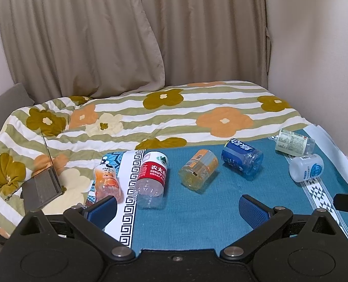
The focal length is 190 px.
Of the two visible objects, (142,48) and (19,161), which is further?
(142,48)

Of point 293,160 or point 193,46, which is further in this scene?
point 193,46

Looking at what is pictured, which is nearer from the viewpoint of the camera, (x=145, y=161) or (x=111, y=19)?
(x=145, y=161)

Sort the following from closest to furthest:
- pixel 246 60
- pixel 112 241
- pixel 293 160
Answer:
1. pixel 112 241
2. pixel 293 160
3. pixel 246 60

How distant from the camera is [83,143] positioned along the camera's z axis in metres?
0.93

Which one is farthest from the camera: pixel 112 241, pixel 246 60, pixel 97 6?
pixel 246 60

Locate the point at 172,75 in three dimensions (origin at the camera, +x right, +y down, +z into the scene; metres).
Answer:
(-0.015, -0.530, 1.457)

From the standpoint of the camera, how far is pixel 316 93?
854 millimetres

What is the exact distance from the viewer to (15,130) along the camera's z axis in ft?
2.83

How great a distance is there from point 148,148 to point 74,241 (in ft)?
2.59

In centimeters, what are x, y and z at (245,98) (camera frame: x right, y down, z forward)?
(44.2, -26.9, 111.1)

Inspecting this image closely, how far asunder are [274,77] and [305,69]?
1.279 ft

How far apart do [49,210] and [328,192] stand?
90.5 cm

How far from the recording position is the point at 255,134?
31.99 inches

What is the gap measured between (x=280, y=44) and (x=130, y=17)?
107.5 cm

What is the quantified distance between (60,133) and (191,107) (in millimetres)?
837

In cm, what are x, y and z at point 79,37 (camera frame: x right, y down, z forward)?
(-73.0, -81.1, 117.3)

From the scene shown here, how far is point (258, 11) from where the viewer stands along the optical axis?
3.667ft

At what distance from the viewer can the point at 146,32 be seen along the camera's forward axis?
44.32 inches

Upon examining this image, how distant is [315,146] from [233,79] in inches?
46.09

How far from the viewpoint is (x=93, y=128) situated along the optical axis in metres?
1.06

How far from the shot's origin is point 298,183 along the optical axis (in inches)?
14.68

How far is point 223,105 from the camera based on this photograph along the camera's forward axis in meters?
1.06
